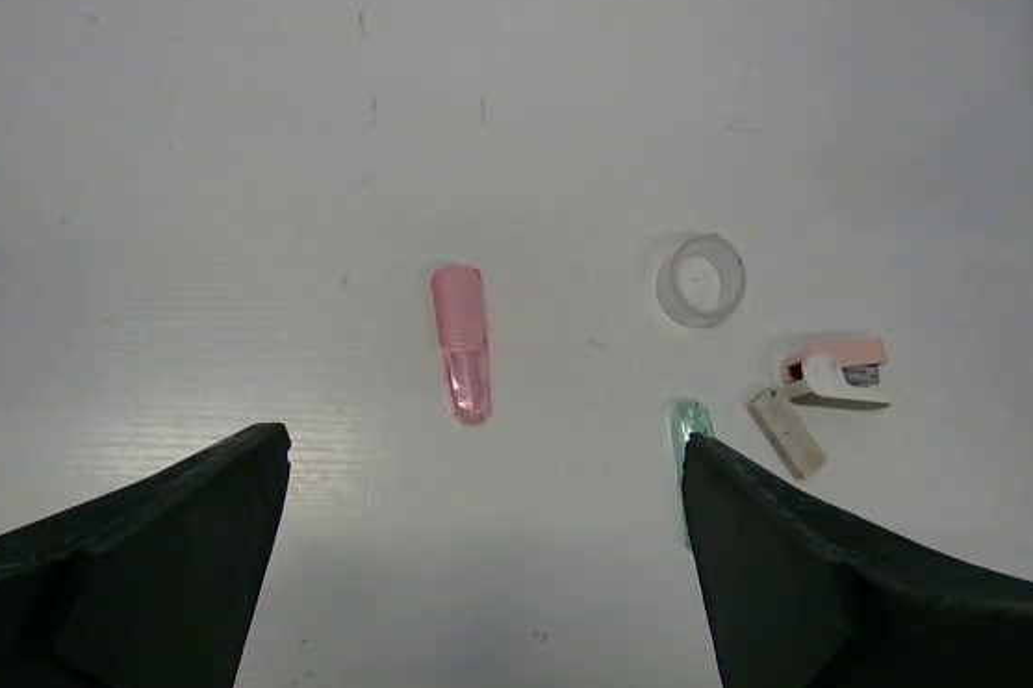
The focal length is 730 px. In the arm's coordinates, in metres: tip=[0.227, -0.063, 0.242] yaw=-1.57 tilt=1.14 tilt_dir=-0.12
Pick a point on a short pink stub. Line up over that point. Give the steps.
Short pink stub: pixel (459, 293)
Spot straight below the gripper: (385, 505)
Error right in the image ~ 0.033 m
Error up in the image ~ 0.111 m
Image right, in the arm's axes = (cos(yaw), sin(yaw)) = (cos(-1.57), sin(-1.57)) = (0.001, -1.000)
Image up, in the arm's axes = (-sin(yaw), cos(yaw)) = (1.000, 0.001)
Move = error right * image right + error up * image up = 0.033 * (0.001, -1.000) + 0.111 * (1.000, 0.001) = (0.111, -0.033) m
New position = tip + move = (0.227, -0.063) + (0.111, -0.033) = (0.338, -0.096) m
Distance to move = sqrt(0.111**2 + (-0.033)**2) = 0.116 m
Lined up before moving (within 0.02 m)? 0.116 >= 0.02, so no
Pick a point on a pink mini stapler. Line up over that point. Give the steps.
Pink mini stapler: pixel (837, 375)
Spot straight below the gripper: (385, 505)
Error right in the image ~ 0.252 m
Error up in the image ~ 0.076 m
Image right, in the arm's axes = (cos(yaw), sin(yaw)) = (cos(-1.57), sin(-1.57)) = (0.001, -1.000)
Image up, in the arm's axes = (-sin(yaw), cos(yaw)) = (1.000, 0.001)
Move = error right * image right + error up * image up = 0.252 * (0.001, -1.000) + 0.076 * (1.000, 0.001) = (0.076, -0.252) m
New position = tip + move = (0.227, -0.063) + (0.076, -0.252) = (0.303, -0.315) m
Distance to move = sqrt(0.076**2 + (-0.252)**2) = 0.263 m
Lined up before moving (within 0.02 m)? 0.263 >= 0.02, so no
